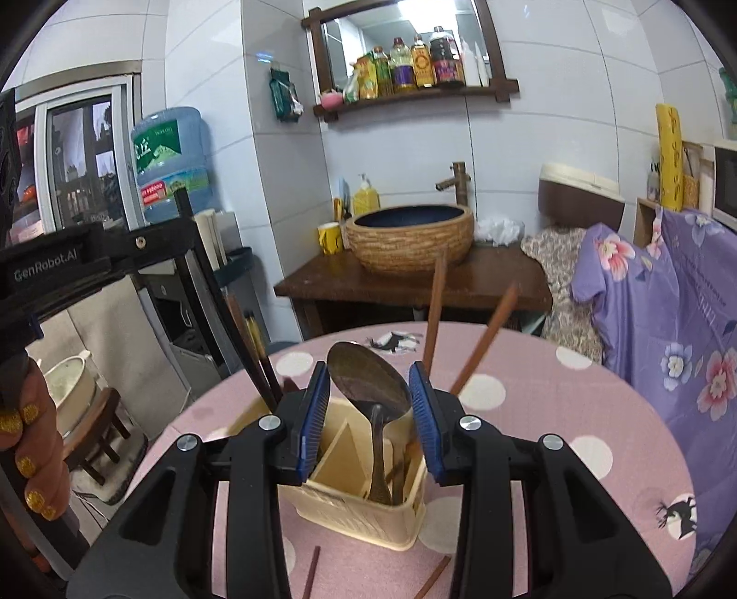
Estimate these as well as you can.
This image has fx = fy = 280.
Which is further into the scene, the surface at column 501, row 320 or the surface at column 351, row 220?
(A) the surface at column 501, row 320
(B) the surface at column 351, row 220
B
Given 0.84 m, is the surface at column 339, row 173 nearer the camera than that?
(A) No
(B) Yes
A
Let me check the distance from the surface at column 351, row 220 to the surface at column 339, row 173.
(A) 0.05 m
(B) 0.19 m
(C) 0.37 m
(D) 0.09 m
C
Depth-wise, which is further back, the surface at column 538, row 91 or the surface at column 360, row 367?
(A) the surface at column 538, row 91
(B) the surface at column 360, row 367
A
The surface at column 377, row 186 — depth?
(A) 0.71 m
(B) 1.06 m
B
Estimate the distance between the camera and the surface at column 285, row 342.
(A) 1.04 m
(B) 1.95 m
A
